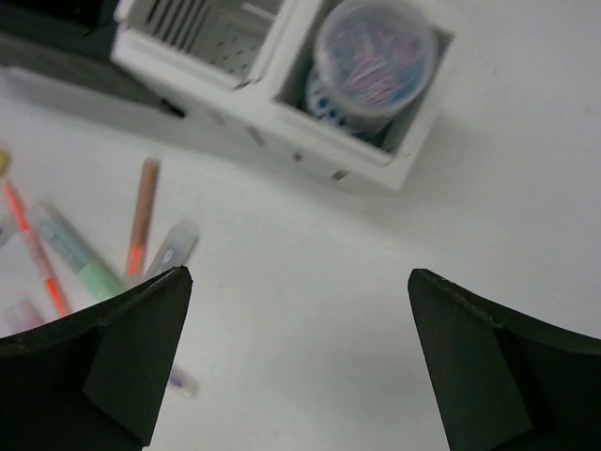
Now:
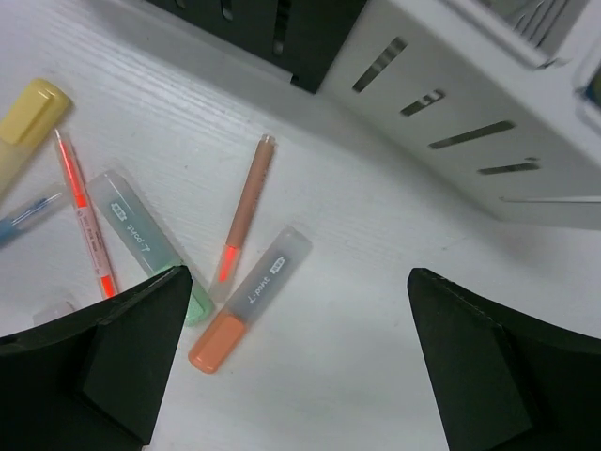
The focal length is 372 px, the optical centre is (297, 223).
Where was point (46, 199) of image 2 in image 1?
[4, 228]
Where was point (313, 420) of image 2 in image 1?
[221, 378]
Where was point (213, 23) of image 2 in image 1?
[81, 83]
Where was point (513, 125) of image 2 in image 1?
[252, 129]
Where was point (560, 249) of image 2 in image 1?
[424, 214]
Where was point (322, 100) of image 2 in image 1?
[192, 120]
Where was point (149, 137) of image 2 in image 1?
[65, 172]
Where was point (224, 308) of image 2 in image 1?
hidden
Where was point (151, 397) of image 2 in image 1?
on the gripper
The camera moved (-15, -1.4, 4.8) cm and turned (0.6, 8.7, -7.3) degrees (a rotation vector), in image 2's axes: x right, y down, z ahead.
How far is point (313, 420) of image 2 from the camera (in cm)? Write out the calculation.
Match in image 1: (221, 378)
Lens distortion: small
Corrected for the turn = (221, 378) rotated by (-0.6, -8.7, 7.3) degrees = (139, 375)
Disparity in x = 139 - 313 = -174 px
Pixels from centre = 139 - 297 = -158 px
Depth = (focal length × move right - pixels from centre × move ahead) / disparity = (372 × (-15) - (-158) × 4.8) / (-174) = (-5580 - (-758.4)) / (-174) = -4821.6 / (-174) = 27.7 cm
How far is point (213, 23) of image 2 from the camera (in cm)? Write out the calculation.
Match in image 1: (81, 83)
Lens distortion: small
Corrected for the turn = (81, 83) rotated by (-0.6, -8.7, 7.3) degrees = (21, 40)
Disparity in x = 21 - 213 = -192 px
Pixels from centre = 21 - 297 = -276 px
Depth = (focal length × move right - pixels from centre × move ahead) / disparity = (372 × (-15) - (-276) × 4.8) / (-192) = (-5580 - (-1324.8)) / (-192) = -4255.2 / (-192) = 22.2 cm
